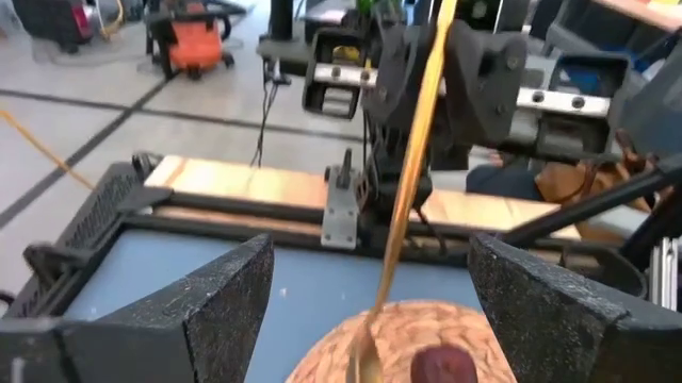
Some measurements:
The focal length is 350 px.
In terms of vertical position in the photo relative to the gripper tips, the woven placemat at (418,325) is further down.
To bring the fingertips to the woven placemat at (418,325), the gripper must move 3.1 in to the right, 9.1 in down and 9.4 in forward.
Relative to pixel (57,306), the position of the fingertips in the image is higher.
